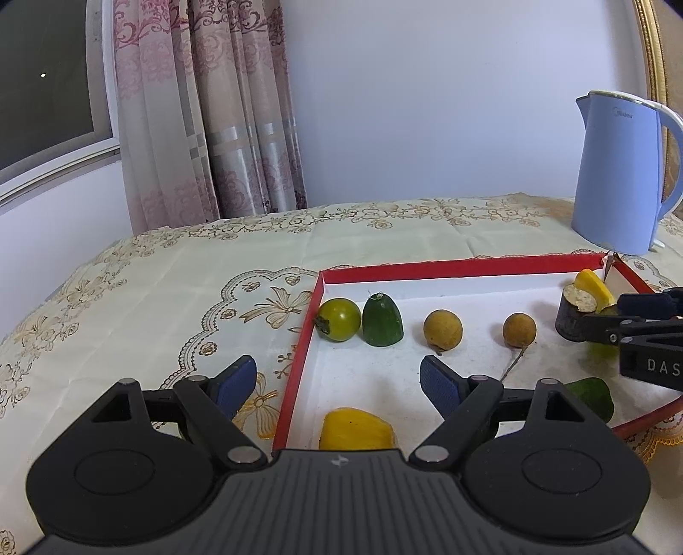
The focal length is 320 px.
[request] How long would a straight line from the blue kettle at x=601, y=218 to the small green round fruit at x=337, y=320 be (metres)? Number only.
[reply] 0.415
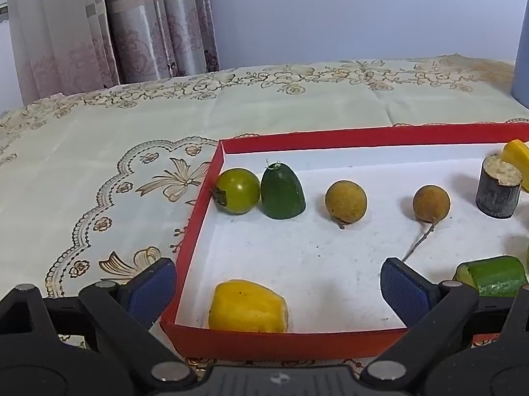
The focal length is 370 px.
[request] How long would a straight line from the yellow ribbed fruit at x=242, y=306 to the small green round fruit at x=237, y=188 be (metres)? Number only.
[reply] 0.103
